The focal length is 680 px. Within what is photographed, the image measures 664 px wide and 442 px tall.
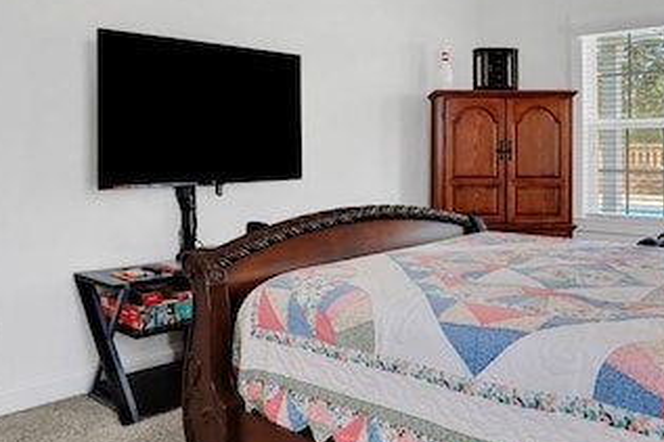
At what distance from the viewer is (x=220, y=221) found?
12.2 feet

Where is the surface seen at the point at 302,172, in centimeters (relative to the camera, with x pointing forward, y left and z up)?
(404, 17, 29)

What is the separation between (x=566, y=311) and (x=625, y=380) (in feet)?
0.96

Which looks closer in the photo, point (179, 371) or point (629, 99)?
point (179, 371)

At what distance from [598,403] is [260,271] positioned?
1.09 meters

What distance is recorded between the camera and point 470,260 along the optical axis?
2227 mm

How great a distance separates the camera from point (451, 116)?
4531mm

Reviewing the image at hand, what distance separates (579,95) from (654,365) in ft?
12.5

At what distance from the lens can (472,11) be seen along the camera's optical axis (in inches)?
207

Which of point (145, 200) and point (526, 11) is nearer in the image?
point (145, 200)

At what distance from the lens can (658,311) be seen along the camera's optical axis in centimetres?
159

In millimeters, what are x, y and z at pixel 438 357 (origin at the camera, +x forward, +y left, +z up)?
(1605, -248, -308)

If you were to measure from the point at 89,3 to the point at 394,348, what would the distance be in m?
2.32

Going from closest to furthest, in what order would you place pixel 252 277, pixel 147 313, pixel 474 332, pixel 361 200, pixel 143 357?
1. pixel 474 332
2. pixel 252 277
3. pixel 147 313
4. pixel 143 357
5. pixel 361 200

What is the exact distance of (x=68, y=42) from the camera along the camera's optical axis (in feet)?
10.0

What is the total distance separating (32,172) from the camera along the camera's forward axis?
3.01m

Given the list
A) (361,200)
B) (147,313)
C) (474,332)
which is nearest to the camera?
(474,332)

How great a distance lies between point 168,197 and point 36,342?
0.89m

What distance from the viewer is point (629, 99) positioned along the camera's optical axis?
4631mm

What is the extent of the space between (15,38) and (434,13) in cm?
303

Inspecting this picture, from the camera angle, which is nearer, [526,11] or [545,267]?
[545,267]

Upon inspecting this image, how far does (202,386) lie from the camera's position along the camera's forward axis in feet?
6.90

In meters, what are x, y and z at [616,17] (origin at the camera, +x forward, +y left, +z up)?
(4.51, -1.96, 1.40)
